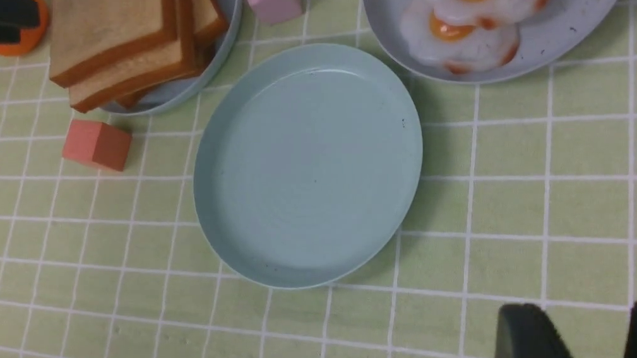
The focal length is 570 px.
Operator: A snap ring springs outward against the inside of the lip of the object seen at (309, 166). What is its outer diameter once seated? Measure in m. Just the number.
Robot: 0.17
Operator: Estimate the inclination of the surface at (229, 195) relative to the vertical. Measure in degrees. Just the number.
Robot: 84
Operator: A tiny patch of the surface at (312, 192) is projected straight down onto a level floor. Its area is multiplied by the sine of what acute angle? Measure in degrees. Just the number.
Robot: 90
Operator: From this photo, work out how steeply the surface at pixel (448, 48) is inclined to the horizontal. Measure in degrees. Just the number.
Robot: 2
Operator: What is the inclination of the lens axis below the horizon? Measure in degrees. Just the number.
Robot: 60
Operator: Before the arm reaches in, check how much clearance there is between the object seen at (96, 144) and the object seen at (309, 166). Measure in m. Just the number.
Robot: 0.08
